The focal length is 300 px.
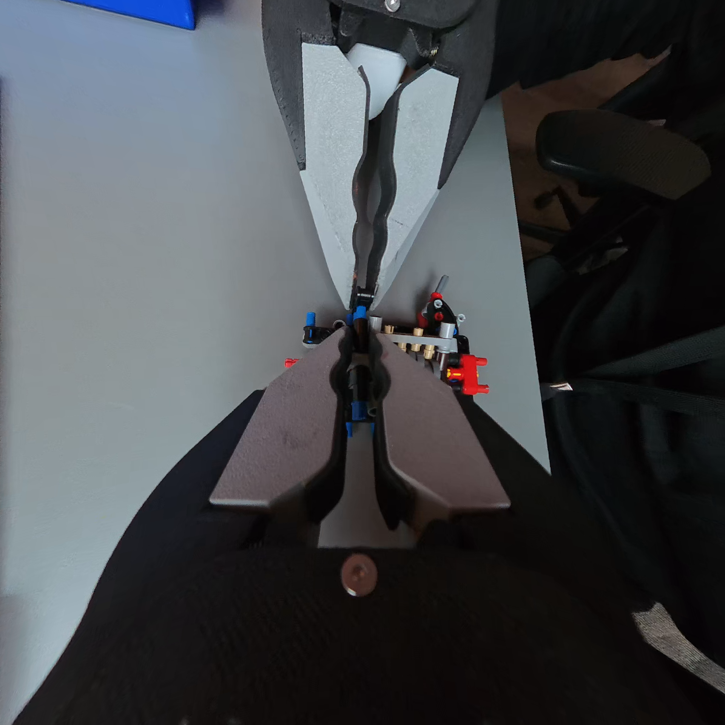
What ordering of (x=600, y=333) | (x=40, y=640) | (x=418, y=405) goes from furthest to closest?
(x=600, y=333)
(x=40, y=640)
(x=418, y=405)

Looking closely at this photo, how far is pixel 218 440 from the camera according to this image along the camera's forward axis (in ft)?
0.258

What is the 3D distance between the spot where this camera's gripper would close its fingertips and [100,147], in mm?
185

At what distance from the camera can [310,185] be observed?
13.0cm

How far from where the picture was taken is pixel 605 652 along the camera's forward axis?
43mm

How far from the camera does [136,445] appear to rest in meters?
0.145

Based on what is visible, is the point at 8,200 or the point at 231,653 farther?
the point at 8,200

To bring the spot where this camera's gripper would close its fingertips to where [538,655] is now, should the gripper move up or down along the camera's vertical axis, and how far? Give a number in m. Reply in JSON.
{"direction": "down", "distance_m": 0.055}

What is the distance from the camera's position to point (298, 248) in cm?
19.0

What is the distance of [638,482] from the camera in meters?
0.209

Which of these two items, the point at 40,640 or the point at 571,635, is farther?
the point at 40,640

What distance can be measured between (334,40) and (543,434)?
0.234 meters

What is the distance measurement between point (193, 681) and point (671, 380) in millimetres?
270

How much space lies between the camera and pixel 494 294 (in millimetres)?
221

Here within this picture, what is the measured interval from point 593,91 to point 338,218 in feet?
7.299

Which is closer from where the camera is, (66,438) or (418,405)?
(418,405)

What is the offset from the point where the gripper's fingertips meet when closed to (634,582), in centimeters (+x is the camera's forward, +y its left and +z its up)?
(8.9, -21.6, -19.0)

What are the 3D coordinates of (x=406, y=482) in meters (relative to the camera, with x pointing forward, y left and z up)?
(0.068, -0.010, -0.027)

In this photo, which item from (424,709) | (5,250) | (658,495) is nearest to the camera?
(424,709)

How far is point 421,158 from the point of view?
133 mm

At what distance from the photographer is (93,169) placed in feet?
0.555

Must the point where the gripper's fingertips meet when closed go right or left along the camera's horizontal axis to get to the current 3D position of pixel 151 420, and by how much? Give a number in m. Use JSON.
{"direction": "left", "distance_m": 0.103}

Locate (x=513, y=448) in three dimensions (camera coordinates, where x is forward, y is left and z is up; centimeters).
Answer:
(7.7, -3.8, -2.2)

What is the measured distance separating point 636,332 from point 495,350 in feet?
0.361

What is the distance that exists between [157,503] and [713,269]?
0.297 meters

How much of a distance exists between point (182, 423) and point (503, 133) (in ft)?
1.091

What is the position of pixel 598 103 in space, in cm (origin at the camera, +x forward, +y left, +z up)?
(149.2, -115.6, 126.9)
